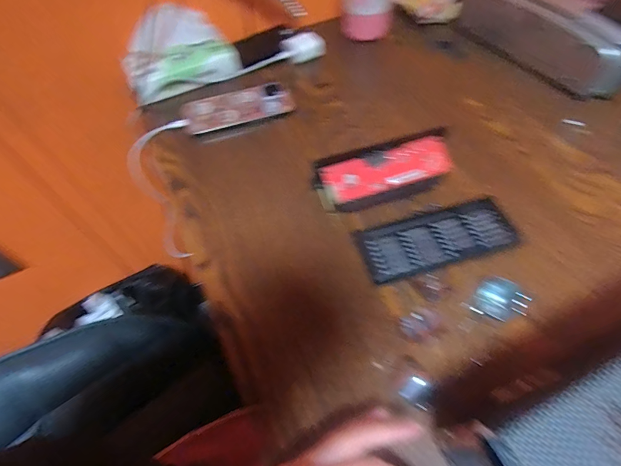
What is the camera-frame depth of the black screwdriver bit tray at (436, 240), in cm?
34.7
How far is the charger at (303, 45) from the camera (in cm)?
54.7
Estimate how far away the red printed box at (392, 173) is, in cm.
36.9
